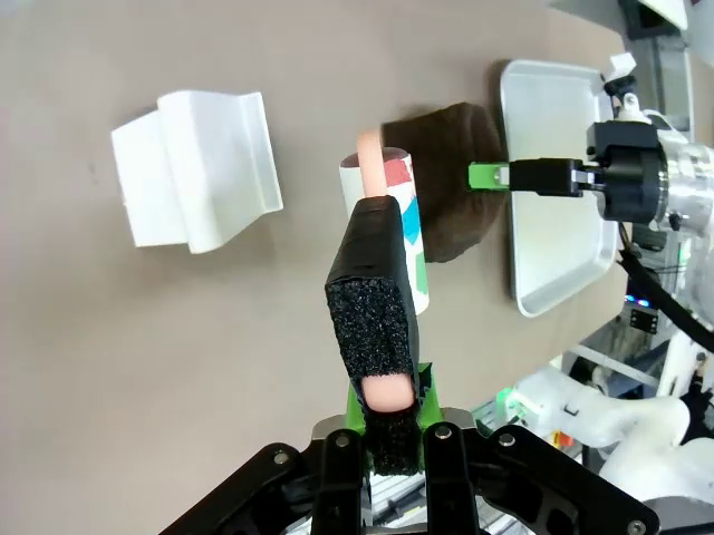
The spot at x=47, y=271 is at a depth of 276 millimeters.
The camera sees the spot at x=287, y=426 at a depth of 442 millimeters.
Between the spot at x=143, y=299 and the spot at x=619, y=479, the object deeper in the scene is the spot at x=619, y=479.
